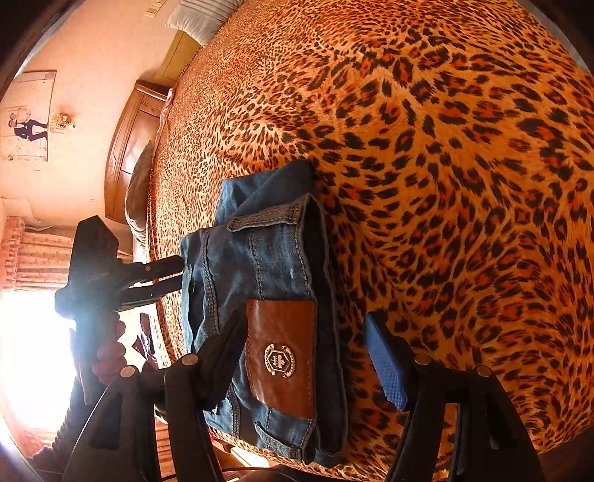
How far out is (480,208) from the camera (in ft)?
0.27

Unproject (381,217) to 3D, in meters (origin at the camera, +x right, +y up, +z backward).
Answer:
(0.042, 0.019, -0.118)

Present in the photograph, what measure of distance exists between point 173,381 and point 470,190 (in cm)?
14.5

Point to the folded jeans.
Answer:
(267, 289)

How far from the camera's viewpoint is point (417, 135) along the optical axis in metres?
0.10

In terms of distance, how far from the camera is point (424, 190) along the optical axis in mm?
102

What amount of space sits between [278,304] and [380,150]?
108mm

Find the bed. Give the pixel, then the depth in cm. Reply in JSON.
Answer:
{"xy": [445, 148], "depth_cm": 9.2}

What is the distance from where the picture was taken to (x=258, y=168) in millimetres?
211

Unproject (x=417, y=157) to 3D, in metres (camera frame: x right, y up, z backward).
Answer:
(0.062, 0.052, -0.104)

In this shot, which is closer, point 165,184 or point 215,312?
point 215,312

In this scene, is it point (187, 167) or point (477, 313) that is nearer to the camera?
point (477, 313)

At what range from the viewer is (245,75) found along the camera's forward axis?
0.915ft

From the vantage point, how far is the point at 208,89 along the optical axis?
0.41 m

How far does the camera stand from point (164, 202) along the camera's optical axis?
0.51 m

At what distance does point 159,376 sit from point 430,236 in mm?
132

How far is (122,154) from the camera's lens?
132.6 cm

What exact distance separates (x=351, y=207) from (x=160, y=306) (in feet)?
1.67

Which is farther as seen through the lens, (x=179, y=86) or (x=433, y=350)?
(x=179, y=86)
